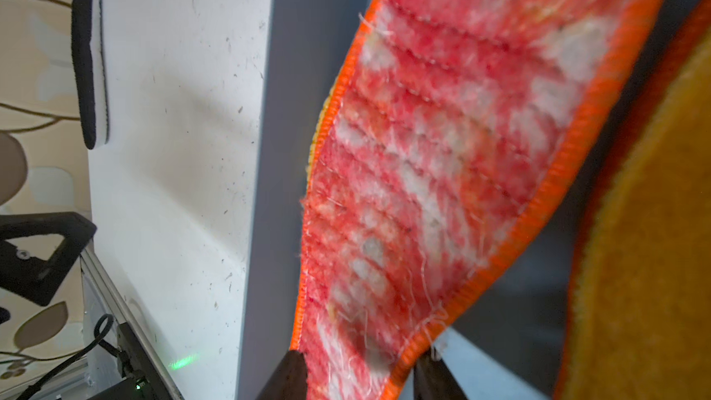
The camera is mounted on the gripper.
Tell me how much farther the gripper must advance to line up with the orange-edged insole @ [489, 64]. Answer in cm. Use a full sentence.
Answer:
Projected onto the approach axis, the distance from the fingertips to the orange-edged insole @ [489, 64] comes to 1.7 cm.
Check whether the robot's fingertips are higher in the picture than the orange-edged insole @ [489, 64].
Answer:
No.
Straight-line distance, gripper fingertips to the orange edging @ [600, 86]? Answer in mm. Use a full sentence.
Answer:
From the fingertips, the distance to the orange edging @ [600, 86] comes to 98 mm.
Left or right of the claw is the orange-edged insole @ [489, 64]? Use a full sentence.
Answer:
In the photo, the orange-edged insole @ [489, 64] is found to the right of the gripper.
